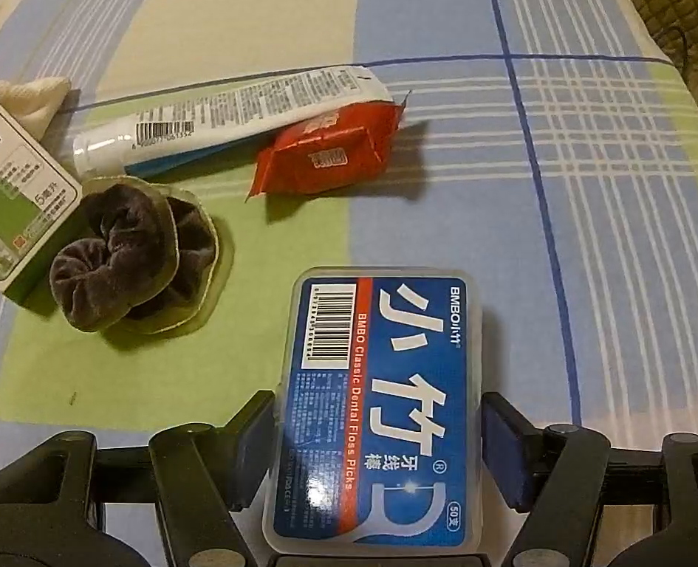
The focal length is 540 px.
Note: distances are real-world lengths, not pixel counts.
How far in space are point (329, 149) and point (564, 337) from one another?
0.345ft

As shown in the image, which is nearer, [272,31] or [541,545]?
[541,545]

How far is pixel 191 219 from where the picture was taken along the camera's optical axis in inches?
7.83

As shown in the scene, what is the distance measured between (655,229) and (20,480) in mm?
211

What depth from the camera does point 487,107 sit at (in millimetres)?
226

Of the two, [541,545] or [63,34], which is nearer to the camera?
[541,545]

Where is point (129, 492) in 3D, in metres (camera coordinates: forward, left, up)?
(0.086, 0.038, -0.036)

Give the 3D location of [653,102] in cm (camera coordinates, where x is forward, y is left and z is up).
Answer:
(21.8, -14.0, 8.4)

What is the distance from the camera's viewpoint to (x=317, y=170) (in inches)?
7.91

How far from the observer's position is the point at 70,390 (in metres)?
0.189

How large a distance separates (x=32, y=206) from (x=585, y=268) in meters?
0.212

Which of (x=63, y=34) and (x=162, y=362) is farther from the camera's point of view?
(x=63, y=34)

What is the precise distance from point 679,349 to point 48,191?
24.3 centimetres

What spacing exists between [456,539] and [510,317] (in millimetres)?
93

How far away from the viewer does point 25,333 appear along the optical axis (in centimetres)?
20.4

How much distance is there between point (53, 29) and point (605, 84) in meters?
0.351

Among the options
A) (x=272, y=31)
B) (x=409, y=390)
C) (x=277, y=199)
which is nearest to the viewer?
(x=409, y=390)

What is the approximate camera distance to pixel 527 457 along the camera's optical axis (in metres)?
0.093

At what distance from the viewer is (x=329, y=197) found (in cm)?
21.4

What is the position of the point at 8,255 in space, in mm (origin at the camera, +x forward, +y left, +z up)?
(188, 134, 10)

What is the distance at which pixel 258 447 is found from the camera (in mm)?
111

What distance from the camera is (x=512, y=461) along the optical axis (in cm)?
9.9

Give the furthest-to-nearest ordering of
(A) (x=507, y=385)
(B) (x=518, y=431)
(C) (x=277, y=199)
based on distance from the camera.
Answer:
(C) (x=277, y=199) → (A) (x=507, y=385) → (B) (x=518, y=431)
